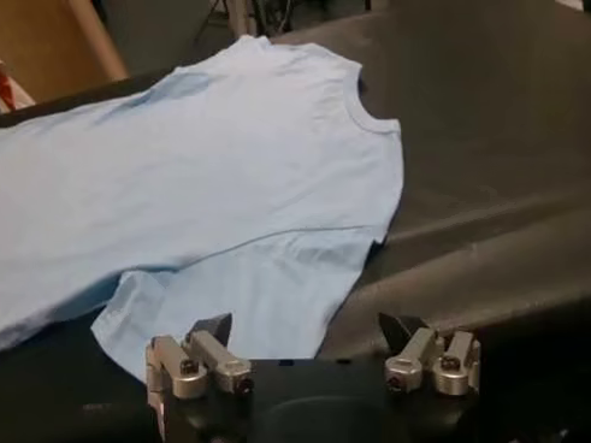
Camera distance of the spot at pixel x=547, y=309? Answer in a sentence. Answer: The spot at pixel x=547, y=309 has a depth from the camera of 9 inches.
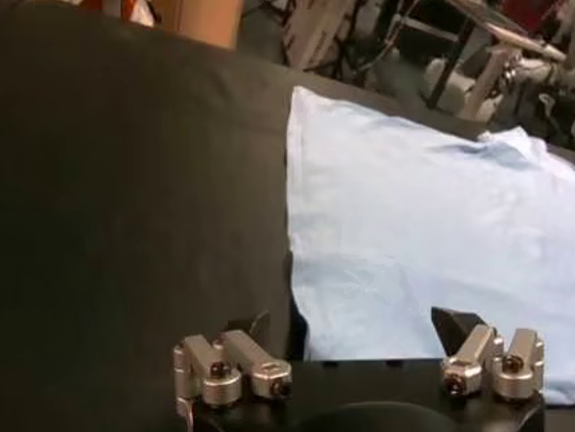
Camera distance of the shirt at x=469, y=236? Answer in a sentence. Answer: The shirt at x=469, y=236 has a depth from the camera of 17 inches.
